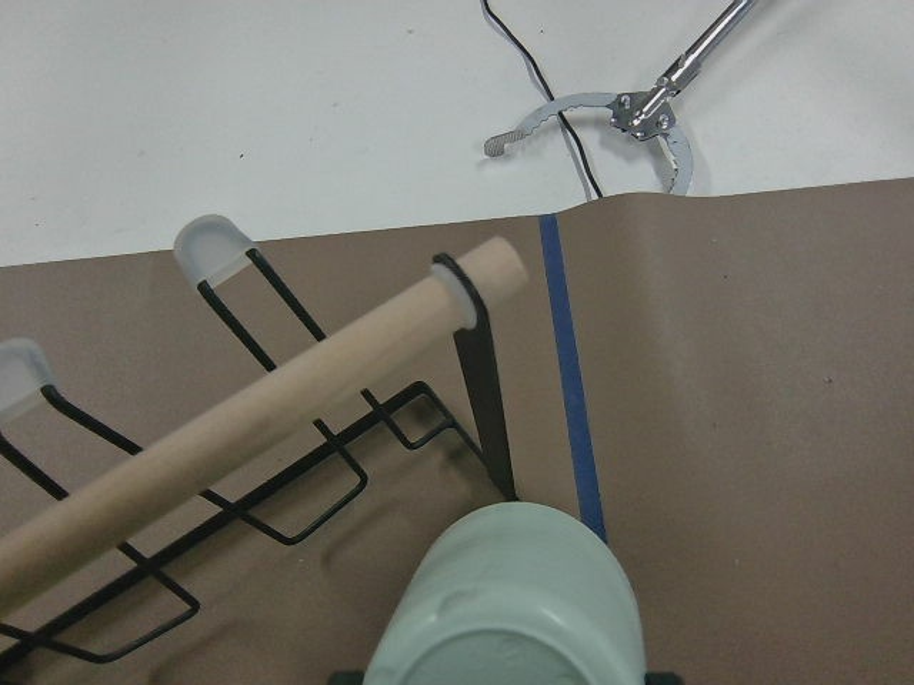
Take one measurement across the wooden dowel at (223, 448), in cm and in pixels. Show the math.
Real span ≈ 1.3 cm
Edges: (202, 414), (235, 467)
Apparent span = sqrt((235 - 202)^2 + (467 - 414)^2) = 62 px
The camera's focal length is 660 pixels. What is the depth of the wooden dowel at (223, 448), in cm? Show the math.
Depth = focal length * real span / apparent span = 660 * 1.3 / 62 = 13.8 cm
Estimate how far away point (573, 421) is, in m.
0.32
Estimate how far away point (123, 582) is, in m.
0.30
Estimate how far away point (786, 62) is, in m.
0.57
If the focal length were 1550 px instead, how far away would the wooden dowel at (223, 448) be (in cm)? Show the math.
Depth = focal length * real span / apparent span = 1550 * 1.3 / 62 = 32.5 cm
